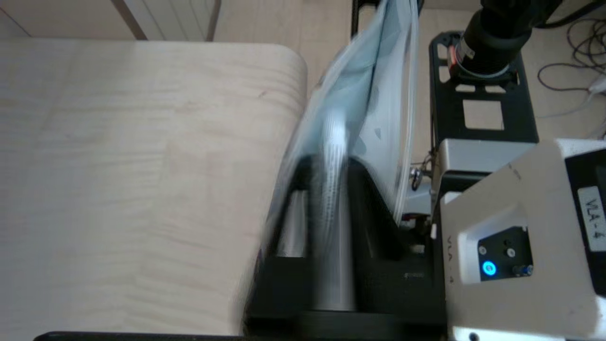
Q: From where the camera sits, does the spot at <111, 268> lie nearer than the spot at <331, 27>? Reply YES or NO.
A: YES
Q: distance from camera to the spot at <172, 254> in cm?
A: approx. 26.2 cm
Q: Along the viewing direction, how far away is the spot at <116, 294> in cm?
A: approx. 25.0 cm
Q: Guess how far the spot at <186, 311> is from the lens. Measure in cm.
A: approx. 24.5 cm
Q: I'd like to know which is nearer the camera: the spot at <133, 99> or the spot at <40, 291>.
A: the spot at <40, 291>
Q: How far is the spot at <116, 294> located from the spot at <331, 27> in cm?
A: approx. 136.3 cm
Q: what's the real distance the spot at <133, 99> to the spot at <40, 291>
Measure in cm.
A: approx. 19.3 cm
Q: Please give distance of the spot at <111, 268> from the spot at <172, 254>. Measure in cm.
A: approx. 5.2 cm
